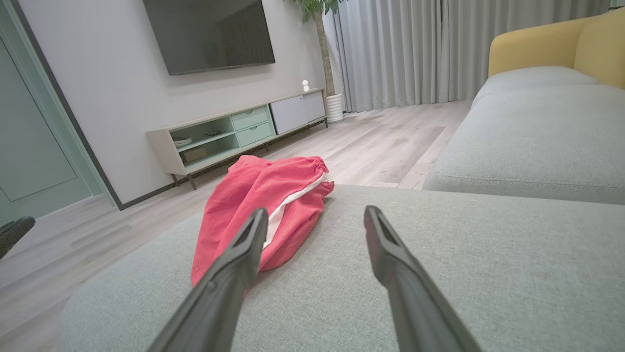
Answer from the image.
The depth of the garment seen at column 264, row 195 is 34 cm.
The depth of the spot at pixel column 202, row 178 is 222 cm.
The depth of the spot at pixel column 434, row 109 is 281 cm.
The depth of the spot at pixel column 507, row 25 is 249 cm.
